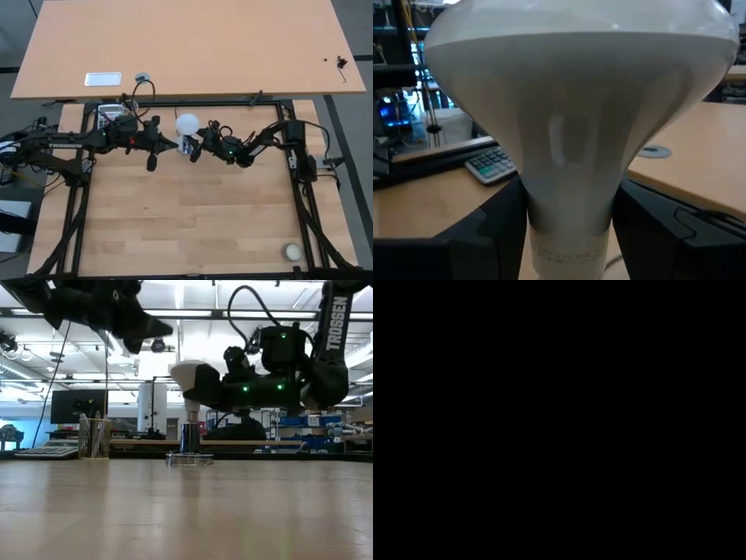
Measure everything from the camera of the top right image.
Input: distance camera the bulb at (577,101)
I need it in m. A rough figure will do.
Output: Roughly 0.06 m.
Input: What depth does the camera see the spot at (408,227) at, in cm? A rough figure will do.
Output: The camera is 30 cm from the spot at (408,227).
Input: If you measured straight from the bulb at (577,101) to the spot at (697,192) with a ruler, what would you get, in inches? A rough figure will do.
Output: The distance is about 14 in.
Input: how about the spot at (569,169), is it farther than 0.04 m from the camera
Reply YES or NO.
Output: YES.
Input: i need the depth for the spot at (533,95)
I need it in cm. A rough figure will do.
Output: Approximately 6 cm.
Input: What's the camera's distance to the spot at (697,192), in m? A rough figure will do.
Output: 0.36 m from the camera.
